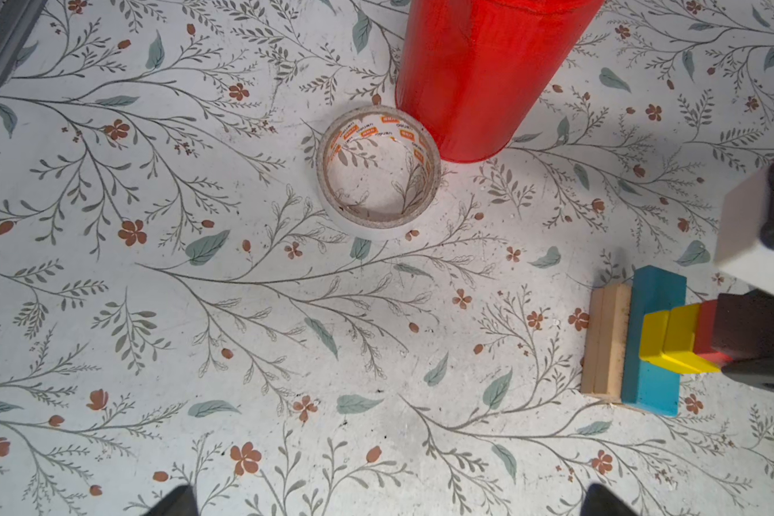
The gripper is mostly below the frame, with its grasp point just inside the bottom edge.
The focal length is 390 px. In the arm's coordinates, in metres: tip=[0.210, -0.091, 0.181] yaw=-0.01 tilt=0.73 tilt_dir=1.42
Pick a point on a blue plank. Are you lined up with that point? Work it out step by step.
Blue plank: pixel (650, 385)
Where the gripper would land if it went straight down: (351, 437)
Gap right in the image ≈ 0.188 m
Gap up in the image ≈ 0.031 m
Image right, in the arm's axes = (cos(yaw), sin(yaw)) = (cos(-0.01), sin(-0.01)) = (1.000, -0.010)
Image up, in the arm's axes = (-sin(yaw), cos(yaw)) = (0.010, 1.000)
Move = gap right · image right + gap up · image up = 0.188 · (1.000, -0.010) + 0.031 · (0.010, 1.000) = (0.188, 0.029) m
Goal = tip + move = (0.210, -0.091) + (0.188, 0.029) = (0.398, -0.062) m
Distance to move = √(0.188² + 0.029²) = 0.190 m
Lined up (within 0.02 m)? 0.190 ≥ 0.02, so no
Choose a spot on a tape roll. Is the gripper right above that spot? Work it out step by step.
Tape roll: pixel (378, 158)
Where the gripper would land if it went straight down: (351, 437)
Gap right in the image ≈ 0.017 m
Gap up in the image ≈ 0.194 m
Image right, in the arm's axes = (cos(yaw), sin(yaw)) = (cos(-0.01), sin(-0.01)) = (1.000, -0.010)
Image up, in the arm's axes = (-sin(yaw), cos(yaw)) = (0.010, 1.000)
Move = gap right · image right + gap up · image up = 0.017 · (1.000, -0.010) + 0.194 · (0.010, 1.000) = (0.019, 0.194) m
Goal = tip + move = (0.210, -0.091) + (0.019, 0.194) = (0.229, 0.103) m
Distance to move = √(0.019² + 0.194²) = 0.195 m
Lined up (within 0.02 m)? 0.195 ≥ 0.02, so no
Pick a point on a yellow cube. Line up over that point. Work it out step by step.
Yellow cube: pixel (677, 352)
Where the gripper would land if it went straight down: (351, 437)
Gap right in the image ≈ 0.184 m
Gap up in the image ≈ 0.047 m
Image right, in the arm's axes = (cos(yaw), sin(yaw)) = (cos(-0.01), sin(-0.01)) = (1.000, -0.010)
Image up, in the arm's axes = (-sin(yaw), cos(yaw)) = (0.010, 1.000)
Move = gap right · image right + gap up · image up = 0.184 · (1.000, -0.010) + 0.047 · (0.010, 1.000) = (0.184, 0.045) m
Goal = tip + move = (0.210, -0.091) + (0.184, 0.045) = (0.394, -0.046) m
Distance to move = √(0.184² + 0.045²) = 0.189 m
Already lined up (within 0.02 m)? 0.189 ≥ 0.02, so no
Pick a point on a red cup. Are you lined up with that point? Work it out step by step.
Red cup: pixel (504, 11)
Where the gripper would land if it went straight down: (351, 437)
Gap right in the image ≈ 0.064 m
Gap up in the image ≈ 0.195 m
Image right, in the arm's axes = (cos(yaw), sin(yaw)) = (cos(-0.01), sin(-0.01)) = (1.000, -0.010)
Image up, in the arm's axes = (-sin(yaw), cos(yaw)) = (0.010, 1.000)
Move = gap right · image right + gap up · image up = 0.064 · (1.000, -0.010) + 0.195 · (0.010, 1.000) = (0.066, 0.194) m
Goal = tip + move = (0.210, -0.091) + (0.066, 0.194) = (0.276, 0.103) m
Distance to move = √(0.066² + 0.194²) = 0.205 m
Lined up (within 0.02 m)? 0.205 ≥ 0.02, so no
